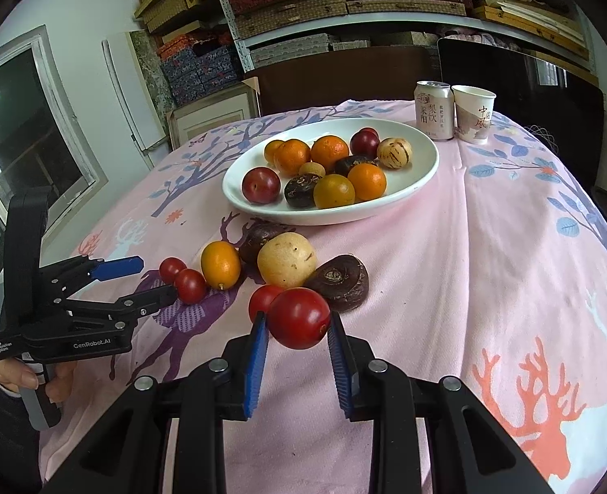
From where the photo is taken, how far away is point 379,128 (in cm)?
32.6

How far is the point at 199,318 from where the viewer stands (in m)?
0.19

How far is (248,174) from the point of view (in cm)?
25.3

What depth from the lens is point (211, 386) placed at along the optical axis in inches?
2.51

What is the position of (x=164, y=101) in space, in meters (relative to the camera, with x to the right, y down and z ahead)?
(-0.883, -0.949, 1.233)

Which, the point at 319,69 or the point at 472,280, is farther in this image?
the point at 319,69

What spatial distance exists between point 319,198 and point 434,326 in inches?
5.38

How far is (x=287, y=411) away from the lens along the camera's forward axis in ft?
0.41

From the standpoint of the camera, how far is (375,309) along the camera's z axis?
161 mm

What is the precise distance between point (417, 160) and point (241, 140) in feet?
1.25

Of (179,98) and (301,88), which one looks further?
(179,98)

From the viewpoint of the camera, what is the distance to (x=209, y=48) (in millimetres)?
1051

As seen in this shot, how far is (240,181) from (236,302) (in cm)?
17.1

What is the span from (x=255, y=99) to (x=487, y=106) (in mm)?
1087

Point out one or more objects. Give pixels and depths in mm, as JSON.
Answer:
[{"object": "red tomato", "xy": [299, 318], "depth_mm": 105}]

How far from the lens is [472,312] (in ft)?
0.44

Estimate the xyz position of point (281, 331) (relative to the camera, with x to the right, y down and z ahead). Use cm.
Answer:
(-1.0, 3.7, 10.6)

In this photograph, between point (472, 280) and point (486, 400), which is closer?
point (486, 400)
